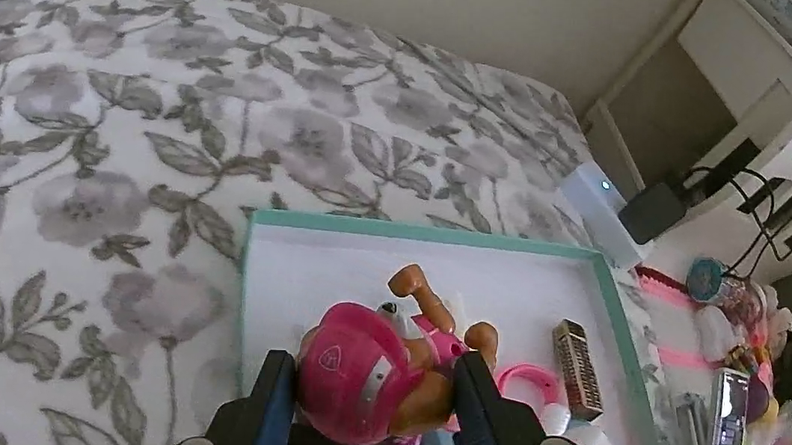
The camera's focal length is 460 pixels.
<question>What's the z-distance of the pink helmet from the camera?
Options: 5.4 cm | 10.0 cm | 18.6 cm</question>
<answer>10.0 cm</answer>
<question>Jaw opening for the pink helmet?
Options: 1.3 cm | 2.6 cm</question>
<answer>2.6 cm</answer>
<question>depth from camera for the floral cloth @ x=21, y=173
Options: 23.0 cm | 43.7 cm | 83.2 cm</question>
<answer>23.0 cm</answer>
